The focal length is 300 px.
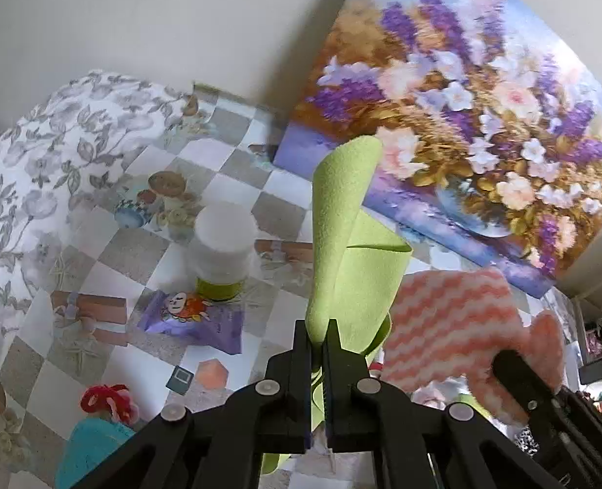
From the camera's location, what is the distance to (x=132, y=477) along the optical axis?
43mm

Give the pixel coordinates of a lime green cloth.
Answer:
[348, 253]

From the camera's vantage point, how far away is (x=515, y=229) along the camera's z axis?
1.332 ft

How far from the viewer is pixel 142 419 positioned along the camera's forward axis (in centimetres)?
21.0

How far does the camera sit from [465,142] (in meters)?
0.352

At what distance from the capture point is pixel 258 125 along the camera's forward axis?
441 millimetres

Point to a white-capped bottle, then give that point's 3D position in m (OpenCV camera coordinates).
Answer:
[220, 253], at (-0.059, 0.007, 0.215)

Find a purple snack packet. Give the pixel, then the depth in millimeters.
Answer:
(192,313), 242 millimeters

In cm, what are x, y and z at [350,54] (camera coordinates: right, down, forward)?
(6.0, -23.9, 31.7)

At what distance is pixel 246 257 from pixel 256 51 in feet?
1.213

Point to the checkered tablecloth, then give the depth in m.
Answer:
(127,257), 0.287 m

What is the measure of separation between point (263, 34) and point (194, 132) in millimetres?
192

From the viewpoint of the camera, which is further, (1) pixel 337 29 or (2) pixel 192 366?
(1) pixel 337 29

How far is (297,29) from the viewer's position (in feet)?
1.215

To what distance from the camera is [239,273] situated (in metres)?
0.247

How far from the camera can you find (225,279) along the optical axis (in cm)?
24.4

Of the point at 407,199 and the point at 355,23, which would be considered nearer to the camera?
the point at 355,23

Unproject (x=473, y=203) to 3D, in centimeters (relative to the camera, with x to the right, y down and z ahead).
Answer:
(26.2, -6.4, 39.9)

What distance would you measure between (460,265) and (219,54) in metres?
0.536

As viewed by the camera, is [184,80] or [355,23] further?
[184,80]

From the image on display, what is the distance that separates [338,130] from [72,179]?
0.370m
